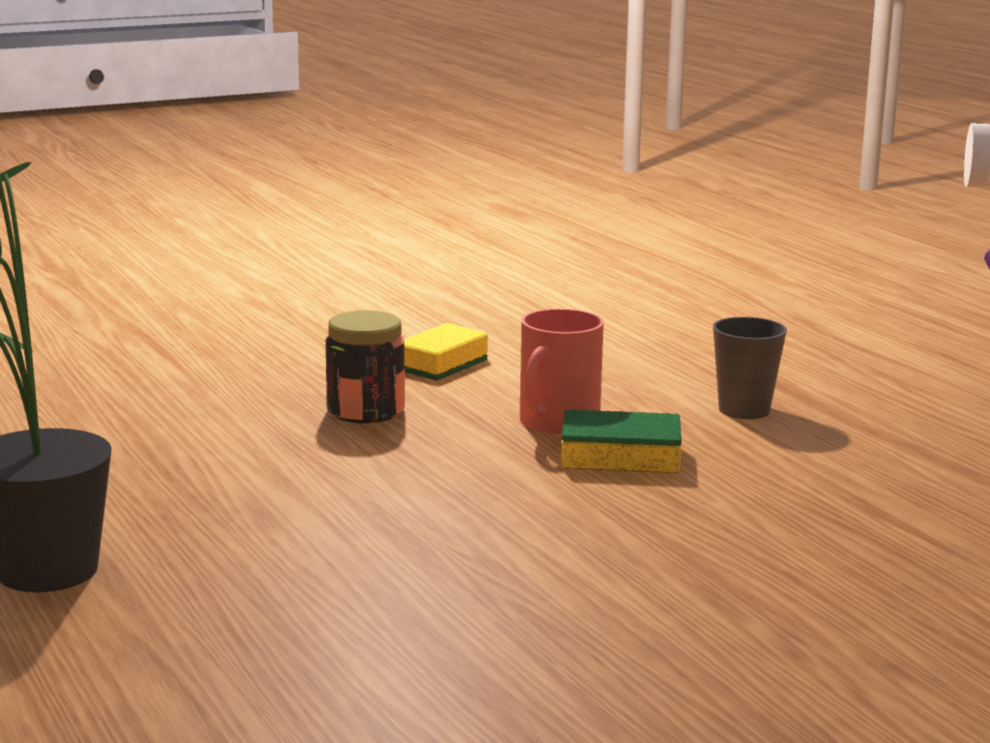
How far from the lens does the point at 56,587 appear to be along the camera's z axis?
4.320ft

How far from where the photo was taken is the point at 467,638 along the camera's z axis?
125.3cm

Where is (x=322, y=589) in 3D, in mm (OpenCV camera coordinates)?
(-134, 170, 1326)

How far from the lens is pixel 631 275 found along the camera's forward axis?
7.166 ft

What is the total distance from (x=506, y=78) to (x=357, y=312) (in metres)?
2.003

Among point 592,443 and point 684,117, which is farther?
point 684,117

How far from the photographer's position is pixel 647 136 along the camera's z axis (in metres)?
3.038

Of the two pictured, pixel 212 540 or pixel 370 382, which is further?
pixel 370 382

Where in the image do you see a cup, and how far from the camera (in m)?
[747,364], 1.668 m

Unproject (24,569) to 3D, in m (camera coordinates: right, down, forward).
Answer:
(-0.360, 0.151, 1.305)

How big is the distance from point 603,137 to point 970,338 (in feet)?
3.896

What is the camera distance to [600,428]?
1.574 meters

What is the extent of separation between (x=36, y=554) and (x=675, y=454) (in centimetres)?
57.6

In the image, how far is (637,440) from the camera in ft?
5.085

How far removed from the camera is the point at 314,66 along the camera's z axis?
3.730 metres

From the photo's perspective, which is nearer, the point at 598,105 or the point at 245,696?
the point at 245,696

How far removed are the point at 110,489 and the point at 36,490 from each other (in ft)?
0.775

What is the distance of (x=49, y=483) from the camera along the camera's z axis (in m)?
1.272
